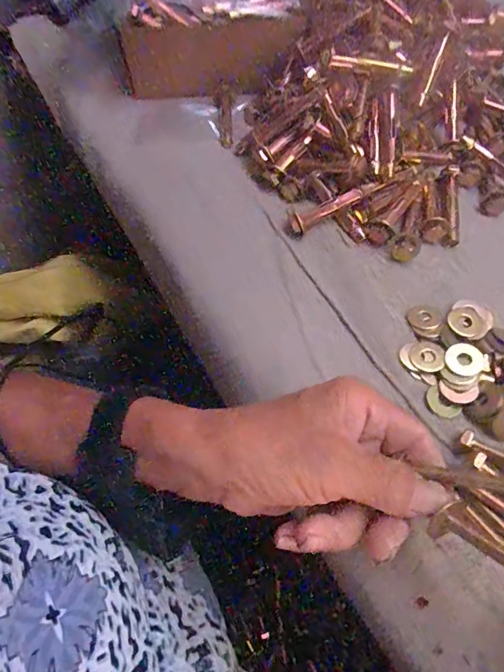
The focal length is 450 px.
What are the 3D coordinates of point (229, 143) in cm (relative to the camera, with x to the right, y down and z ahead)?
(-1.8, -15.7, 36.3)

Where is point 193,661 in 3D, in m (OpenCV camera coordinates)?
(-0.035, 0.195, 0.268)

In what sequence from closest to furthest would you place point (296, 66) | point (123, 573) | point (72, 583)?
point (72, 583)
point (123, 573)
point (296, 66)

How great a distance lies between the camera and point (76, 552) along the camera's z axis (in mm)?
218

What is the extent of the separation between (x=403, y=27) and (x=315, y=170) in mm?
139

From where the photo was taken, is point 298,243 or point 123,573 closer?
point 123,573

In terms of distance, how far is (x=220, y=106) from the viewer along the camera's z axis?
0.378m

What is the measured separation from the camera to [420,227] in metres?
0.316

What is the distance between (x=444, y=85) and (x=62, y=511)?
1.286ft

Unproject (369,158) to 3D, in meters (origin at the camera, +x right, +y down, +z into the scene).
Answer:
(0.085, -0.129, 0.323)

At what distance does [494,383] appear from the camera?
258mm

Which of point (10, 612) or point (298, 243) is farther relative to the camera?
point (298, 243)

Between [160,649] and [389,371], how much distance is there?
21.0 cm

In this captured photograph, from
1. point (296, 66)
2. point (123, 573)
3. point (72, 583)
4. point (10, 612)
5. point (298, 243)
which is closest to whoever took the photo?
point (10, 612)

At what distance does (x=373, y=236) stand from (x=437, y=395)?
0.119m

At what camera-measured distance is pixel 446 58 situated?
33.3 cm

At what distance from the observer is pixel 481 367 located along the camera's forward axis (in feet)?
0.855

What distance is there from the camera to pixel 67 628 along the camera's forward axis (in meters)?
0.198

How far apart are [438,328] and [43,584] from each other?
255 mm

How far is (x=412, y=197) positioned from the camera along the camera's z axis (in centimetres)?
32.4

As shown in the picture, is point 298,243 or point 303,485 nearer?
point 303,485

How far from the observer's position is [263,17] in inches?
13.60

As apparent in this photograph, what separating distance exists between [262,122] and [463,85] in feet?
0.523
